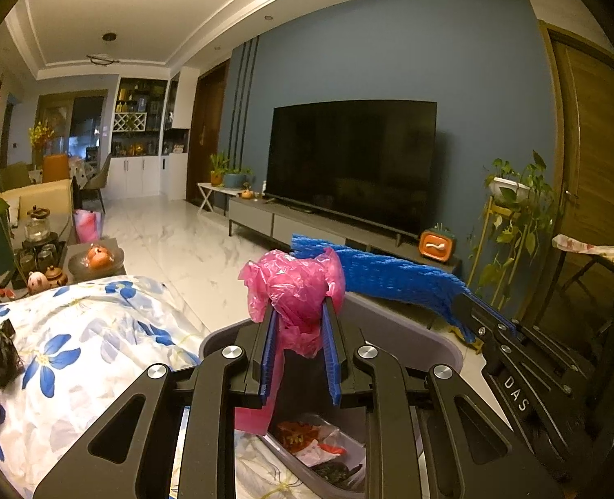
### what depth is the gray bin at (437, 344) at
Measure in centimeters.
26.5 cm.

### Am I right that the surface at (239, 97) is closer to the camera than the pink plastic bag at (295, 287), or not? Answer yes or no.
No.

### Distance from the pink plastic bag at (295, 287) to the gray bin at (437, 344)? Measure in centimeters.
24.8 cm.

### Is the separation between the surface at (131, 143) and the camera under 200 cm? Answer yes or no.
No.

